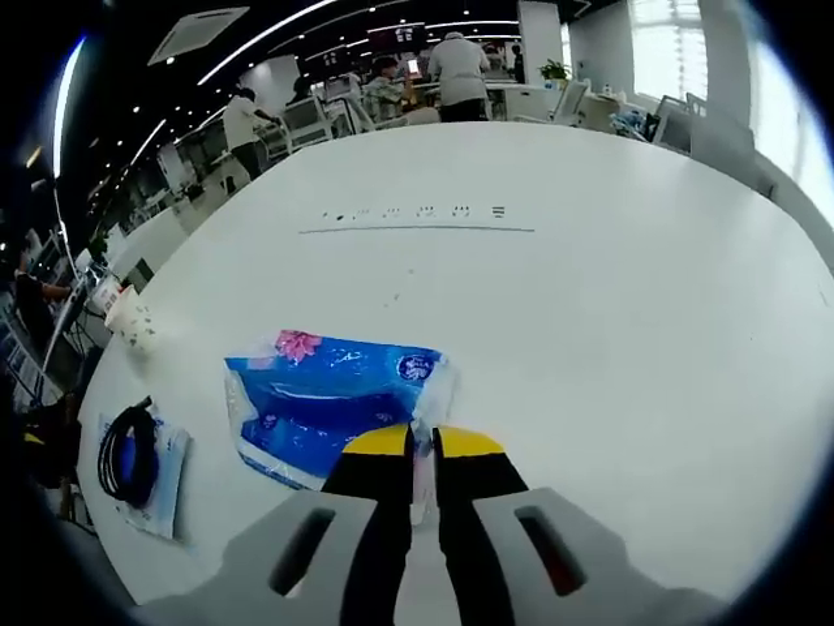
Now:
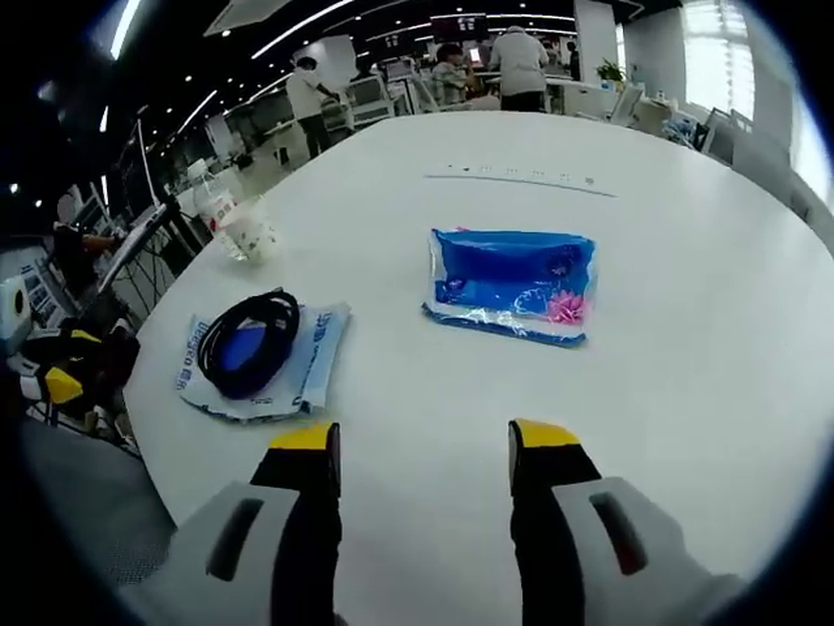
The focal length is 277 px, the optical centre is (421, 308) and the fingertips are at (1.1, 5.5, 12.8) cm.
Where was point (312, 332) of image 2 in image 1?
[168, 454]
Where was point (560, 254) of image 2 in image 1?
[378, 400]
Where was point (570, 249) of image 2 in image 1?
[385, 398]
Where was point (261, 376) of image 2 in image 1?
[142, 491]
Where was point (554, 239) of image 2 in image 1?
[366, 382]
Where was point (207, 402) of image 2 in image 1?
[119, 505]
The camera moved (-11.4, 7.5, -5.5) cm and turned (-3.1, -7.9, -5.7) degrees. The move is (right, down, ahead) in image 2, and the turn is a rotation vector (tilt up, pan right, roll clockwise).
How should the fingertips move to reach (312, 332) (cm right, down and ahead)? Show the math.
In image 1: (168, 454)
Lens distortion: too large to triangulate
Depth by eye ≈ 22.1 cm
Right of the camera ≈ -9.2 cm
Down from the camera ≈ 2.0 cm
From the fingertips = (right, down, depth) − fingertips = (-9.2, 2.0, 22.1) − (1.1, 5.5, 12.8) = (-10.3, -3.5, 9.3) cm
Between the fingers? no
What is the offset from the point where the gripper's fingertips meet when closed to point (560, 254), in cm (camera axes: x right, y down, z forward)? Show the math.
In image 1: (378, 400)
Lens distortion: too large to triangulate
Depth by eye ≈ 18.5 cm
Right of the camera ≈ 10.4 cm
Down from the camera ≈ -4.0 cm
From the fingertips = (right, down, depth) − fingertips = (10.4, -4.0, 18.5) − (1.1, 5.5, 12.8) = (9.3, -9.5, 5.7) cm
Between the fingers? no
